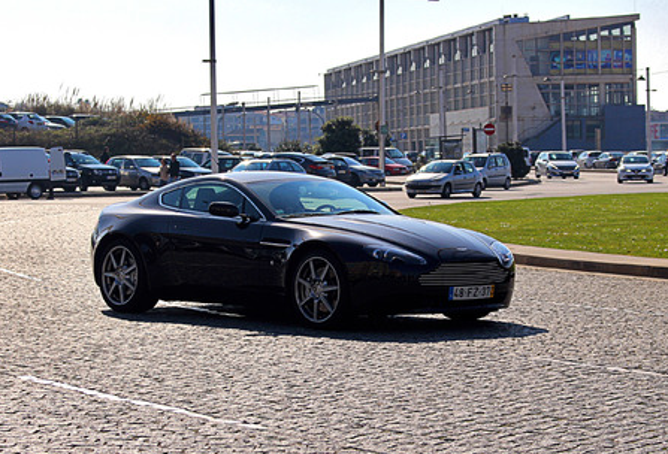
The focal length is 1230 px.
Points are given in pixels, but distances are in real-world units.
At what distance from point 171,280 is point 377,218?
214 centimetres

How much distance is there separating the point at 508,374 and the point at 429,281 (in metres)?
2.09

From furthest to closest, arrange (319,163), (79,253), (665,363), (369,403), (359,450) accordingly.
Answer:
(319,163)
(79,253)
(665,363)
(369,403)
(359,450)

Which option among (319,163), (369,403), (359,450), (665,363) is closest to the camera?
(359,450)

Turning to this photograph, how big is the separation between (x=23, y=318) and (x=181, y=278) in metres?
1.56

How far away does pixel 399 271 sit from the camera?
34.4 ft

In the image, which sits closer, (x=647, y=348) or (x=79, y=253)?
(x=647, y=348)

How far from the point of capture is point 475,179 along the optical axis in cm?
4653

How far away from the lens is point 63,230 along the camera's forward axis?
87.3ft

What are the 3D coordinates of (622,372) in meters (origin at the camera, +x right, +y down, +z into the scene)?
(2.03, 1.03, 8.63)

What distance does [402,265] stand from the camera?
10.5 m

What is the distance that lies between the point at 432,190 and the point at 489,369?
120 feet

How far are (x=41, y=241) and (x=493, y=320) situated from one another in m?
13.6

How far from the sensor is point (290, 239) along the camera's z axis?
1110cm

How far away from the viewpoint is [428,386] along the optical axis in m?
8.08

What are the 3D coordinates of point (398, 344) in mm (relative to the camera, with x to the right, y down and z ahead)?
(526, 961, 10064)

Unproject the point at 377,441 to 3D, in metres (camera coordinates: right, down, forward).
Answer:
(0.23, 1.13, 6.46)

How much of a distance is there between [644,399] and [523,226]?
726 inches

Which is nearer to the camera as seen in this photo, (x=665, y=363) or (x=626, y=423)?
(x=626, y=423)

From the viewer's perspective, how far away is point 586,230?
78.6 ft

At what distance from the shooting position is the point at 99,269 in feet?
41.4

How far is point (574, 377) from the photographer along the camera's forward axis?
843 centimetres

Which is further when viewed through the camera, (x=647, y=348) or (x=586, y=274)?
(x=586, y=274)
